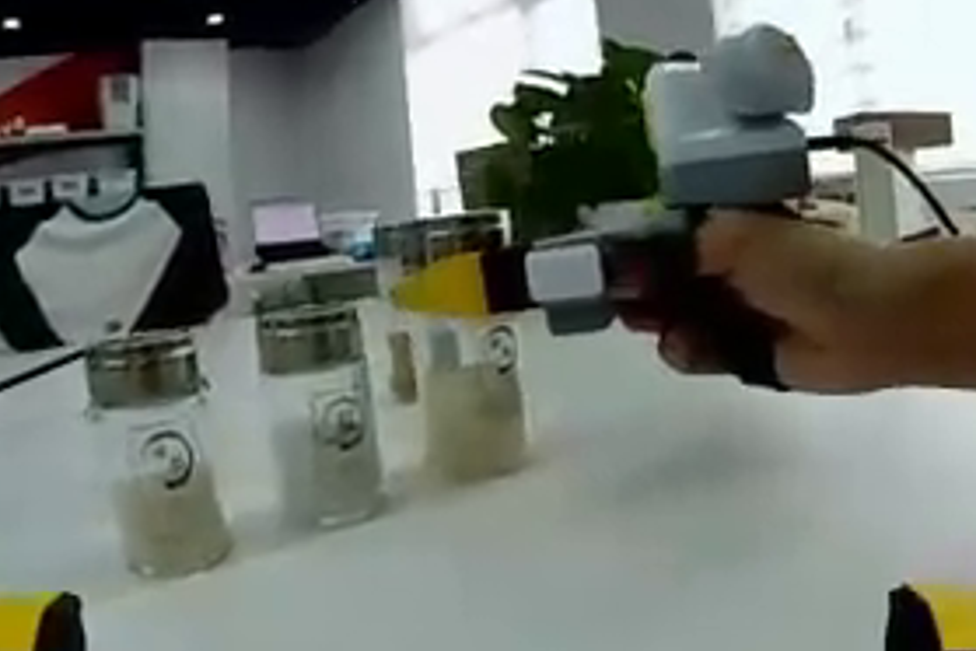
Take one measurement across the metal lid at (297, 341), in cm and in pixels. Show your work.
Real size ≈ 4.0 cm
Endpoints: (261, 347), (358, 332)
Size in pixels = √((358 - 261)² + (347 - 332)²) = 98 px
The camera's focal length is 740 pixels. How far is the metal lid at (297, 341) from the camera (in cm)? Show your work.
Depth = focal length · real size / size in pixels = 740 · 4.0 / 98 = 30.2 cm
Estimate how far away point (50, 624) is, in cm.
8.9
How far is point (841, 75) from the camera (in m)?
2.281
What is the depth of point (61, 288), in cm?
111.3
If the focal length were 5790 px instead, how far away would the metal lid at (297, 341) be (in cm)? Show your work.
Depth = focal length · real size / size in pixels = 5790 · 4.0 / 98 = 236.3 cm
